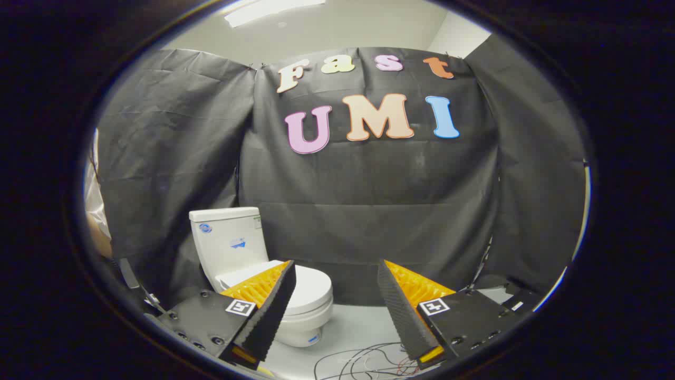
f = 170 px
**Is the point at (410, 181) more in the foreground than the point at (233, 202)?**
Yep.

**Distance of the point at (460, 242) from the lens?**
I'd say 27.5 inches.

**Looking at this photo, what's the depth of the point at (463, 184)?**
I'd estimate 28.0 inches.

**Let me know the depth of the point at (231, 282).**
About 17.7 inches from the camera.

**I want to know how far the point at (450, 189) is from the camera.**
28.8 inches, roughly.

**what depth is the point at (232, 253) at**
23.5 inches or so.

